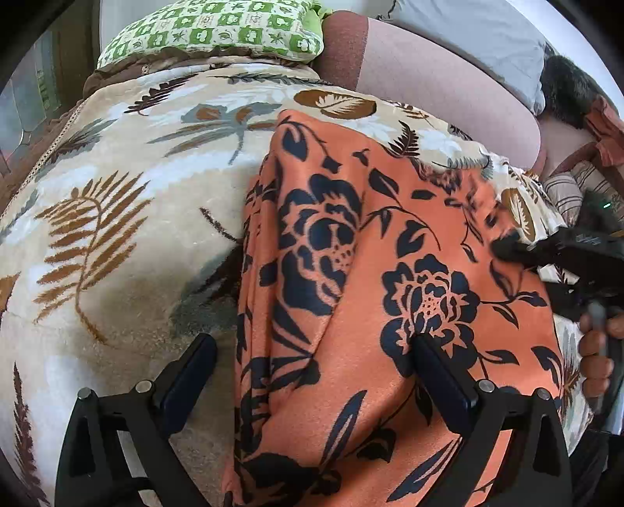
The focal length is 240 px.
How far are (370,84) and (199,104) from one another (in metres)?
0.375

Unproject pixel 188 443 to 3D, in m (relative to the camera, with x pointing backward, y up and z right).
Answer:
(-0.079, -0.082, -0.057)

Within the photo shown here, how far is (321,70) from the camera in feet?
1.319

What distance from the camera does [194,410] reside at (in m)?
0.089

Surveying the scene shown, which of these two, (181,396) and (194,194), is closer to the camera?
(181,396)

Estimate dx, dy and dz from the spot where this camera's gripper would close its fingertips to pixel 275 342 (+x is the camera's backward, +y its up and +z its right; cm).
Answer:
(4.6, 0.7, -1.3)

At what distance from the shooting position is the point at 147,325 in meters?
0.101

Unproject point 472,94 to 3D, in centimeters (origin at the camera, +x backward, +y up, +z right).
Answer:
(-38.0, 43.6, 40.8)

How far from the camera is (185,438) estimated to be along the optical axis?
0.262 feet

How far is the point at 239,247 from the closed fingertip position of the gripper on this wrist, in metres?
0.067

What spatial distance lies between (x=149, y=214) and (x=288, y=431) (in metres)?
0.159

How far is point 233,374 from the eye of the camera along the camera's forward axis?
4.09 inches

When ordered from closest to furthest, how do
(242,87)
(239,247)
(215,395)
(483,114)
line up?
(215,395) < (239,247) < (242,87) < (483,114)

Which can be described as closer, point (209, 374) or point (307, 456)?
point (307, 456)

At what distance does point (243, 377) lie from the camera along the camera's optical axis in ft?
0.268

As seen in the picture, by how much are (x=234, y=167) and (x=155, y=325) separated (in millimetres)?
141

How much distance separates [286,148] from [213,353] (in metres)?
0.108

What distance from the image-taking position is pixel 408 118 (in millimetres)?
360

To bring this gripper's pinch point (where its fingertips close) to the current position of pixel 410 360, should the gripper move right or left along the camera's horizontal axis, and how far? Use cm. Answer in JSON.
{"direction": "right", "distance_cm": 4.4}

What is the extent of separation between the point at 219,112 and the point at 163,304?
24.7cm

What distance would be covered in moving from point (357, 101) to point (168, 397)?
1.491 feet

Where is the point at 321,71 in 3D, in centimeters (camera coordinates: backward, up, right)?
(-40.5, 43.8, 2.3)

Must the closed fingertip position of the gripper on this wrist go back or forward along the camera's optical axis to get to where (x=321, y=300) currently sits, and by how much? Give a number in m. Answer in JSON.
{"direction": "back", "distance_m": 0.042}

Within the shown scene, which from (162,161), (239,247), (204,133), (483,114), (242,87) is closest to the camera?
(239,247)

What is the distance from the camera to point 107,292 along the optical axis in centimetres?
10.0

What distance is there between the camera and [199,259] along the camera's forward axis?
0.436 feet

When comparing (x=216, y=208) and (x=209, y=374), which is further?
(x=216, y=208)
